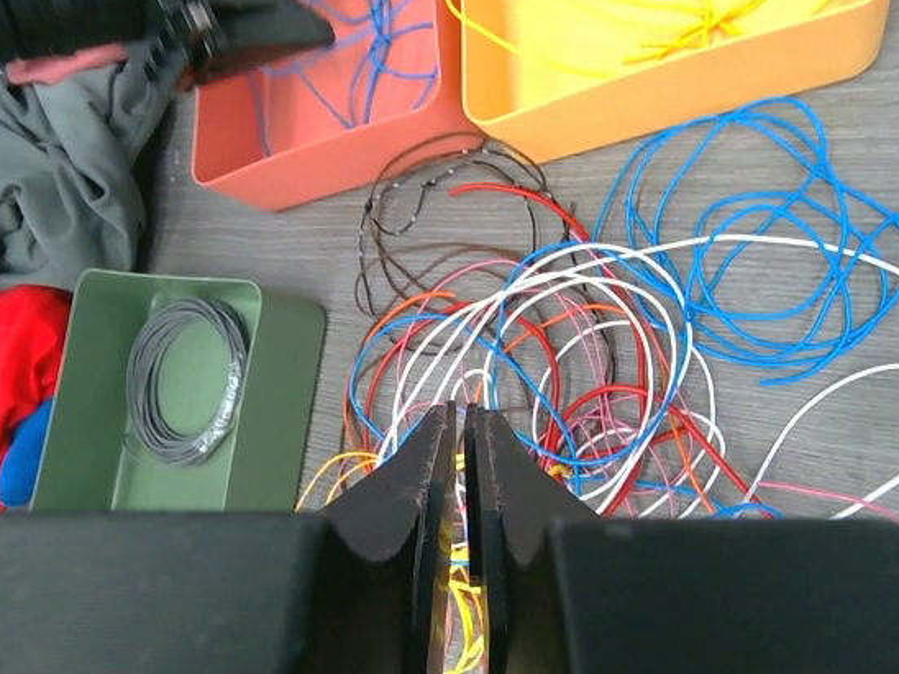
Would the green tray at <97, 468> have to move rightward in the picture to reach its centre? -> yes
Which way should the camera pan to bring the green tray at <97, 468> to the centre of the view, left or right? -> left
